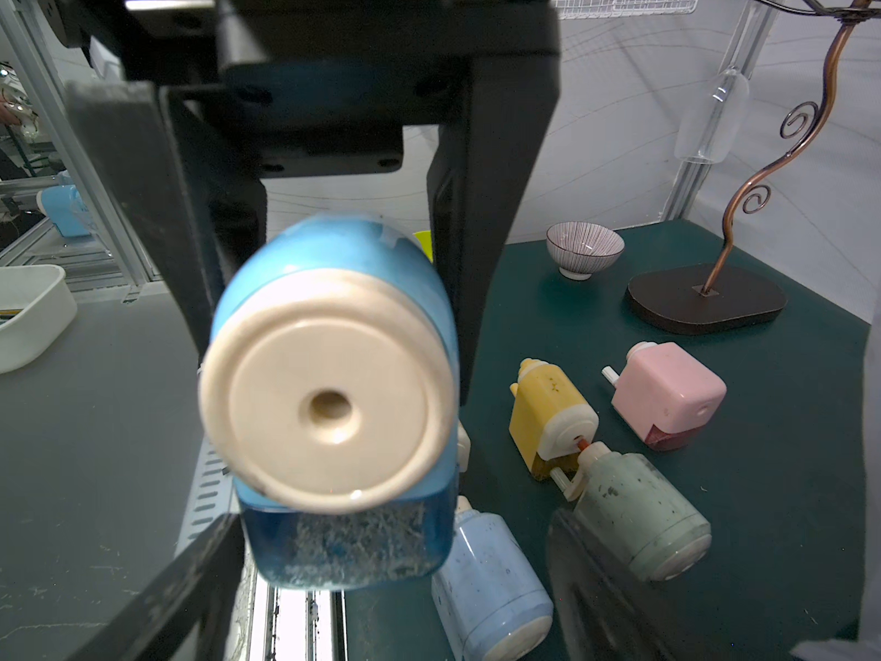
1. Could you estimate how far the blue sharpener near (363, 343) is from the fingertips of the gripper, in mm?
60
